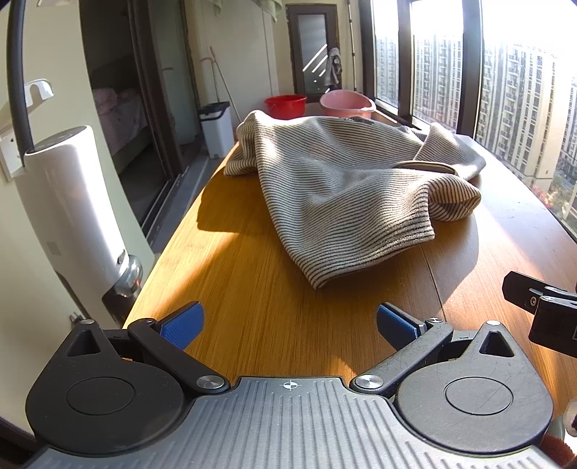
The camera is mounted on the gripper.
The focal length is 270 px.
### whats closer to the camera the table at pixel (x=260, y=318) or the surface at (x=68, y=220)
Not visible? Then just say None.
the table at pixel (x=260, y=318)

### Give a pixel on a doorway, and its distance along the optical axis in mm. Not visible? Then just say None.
(x=119, y=108), 1591 mm

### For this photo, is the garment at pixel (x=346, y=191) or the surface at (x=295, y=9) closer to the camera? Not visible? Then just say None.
the garment at pixel (x=346, y=191)

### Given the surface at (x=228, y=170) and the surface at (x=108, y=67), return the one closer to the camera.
the surface at (x=228, y=170)

